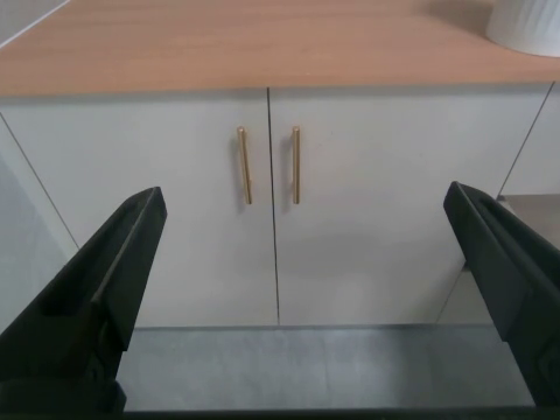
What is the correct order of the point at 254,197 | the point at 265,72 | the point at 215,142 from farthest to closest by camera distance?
the point at 254,197
the point at 215,142
the point at 265,72

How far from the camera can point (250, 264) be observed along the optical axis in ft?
2.638

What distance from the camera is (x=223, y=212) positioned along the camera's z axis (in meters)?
0.697

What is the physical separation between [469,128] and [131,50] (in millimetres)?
550

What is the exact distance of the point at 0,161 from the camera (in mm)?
601

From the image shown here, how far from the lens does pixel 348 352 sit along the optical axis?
1.027m

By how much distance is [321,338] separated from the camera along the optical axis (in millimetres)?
1059

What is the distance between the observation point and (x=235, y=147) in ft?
1.970

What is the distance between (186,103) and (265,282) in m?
0.456

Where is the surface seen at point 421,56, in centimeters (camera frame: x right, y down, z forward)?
(22.2, -24.0, 58.6)

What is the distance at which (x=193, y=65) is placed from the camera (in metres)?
0.547

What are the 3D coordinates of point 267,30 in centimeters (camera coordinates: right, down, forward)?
(-2.2, -33.0, 69.2)

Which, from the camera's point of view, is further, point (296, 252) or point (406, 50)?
point (296, 252)

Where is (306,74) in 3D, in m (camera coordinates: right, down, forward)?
(0.037, -0.188, 0.522)

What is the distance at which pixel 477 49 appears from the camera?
23.63 inches

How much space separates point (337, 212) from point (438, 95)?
26.5cm

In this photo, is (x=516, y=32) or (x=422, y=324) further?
(x=422, y=324)

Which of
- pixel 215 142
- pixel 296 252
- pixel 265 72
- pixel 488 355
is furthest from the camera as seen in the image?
pixel 488 355

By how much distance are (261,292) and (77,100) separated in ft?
1.799

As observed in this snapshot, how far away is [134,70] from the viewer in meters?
0.536

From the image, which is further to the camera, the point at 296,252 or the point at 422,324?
the point at 422,324

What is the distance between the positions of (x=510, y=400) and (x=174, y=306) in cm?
88.1

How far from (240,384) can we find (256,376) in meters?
0.044
